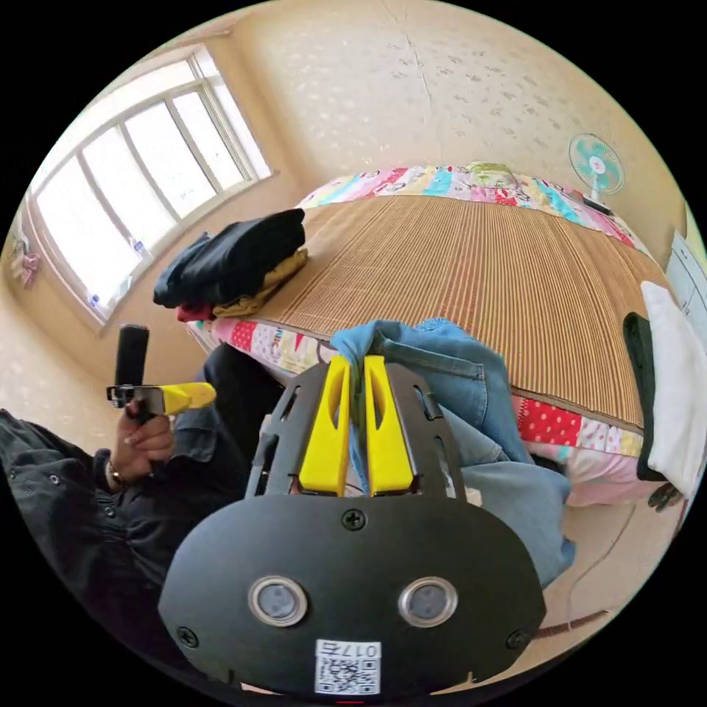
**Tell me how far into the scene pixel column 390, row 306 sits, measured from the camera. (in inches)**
Approximately 18.2 in.

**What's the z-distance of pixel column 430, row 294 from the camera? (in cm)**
Approximately 45.0 cm.

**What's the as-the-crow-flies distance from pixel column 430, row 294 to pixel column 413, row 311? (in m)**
Approximately 0.068 m.

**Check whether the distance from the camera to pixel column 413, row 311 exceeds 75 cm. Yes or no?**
No.

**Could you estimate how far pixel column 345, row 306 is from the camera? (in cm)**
Approximately 50.2 cm.

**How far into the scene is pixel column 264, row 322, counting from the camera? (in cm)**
Approximately 57.1 cm.

